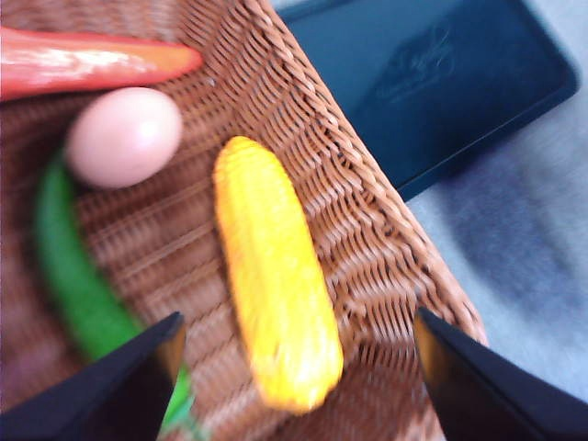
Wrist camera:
Q1. Please work out how wide the yellow corn is. Measure in cm.
A1. About 4.6 centimeters.

Q2. How far is the pinkish egg-like ball at (125,136) from the long green vegetable at (77,286) in cm?
A2. About 7.6 centimeters.

Q3. How long is the yellow corn in actual size in cm?
A3. About 14.5 centimeters.

